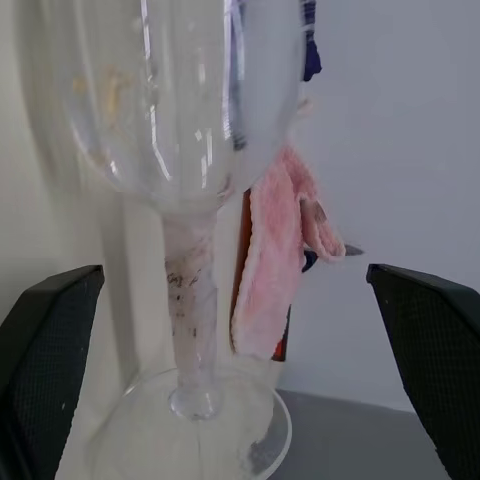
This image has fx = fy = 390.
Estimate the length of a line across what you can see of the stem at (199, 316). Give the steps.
Actual size ≈ 1.5 cm
Opposite edges: (171, 318), (216, 316)
Size in the image = √((216 - 171)² + (318 - 316)²) = 45 px
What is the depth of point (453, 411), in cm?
7.0
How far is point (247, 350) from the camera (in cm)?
38.6
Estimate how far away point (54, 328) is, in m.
0.071
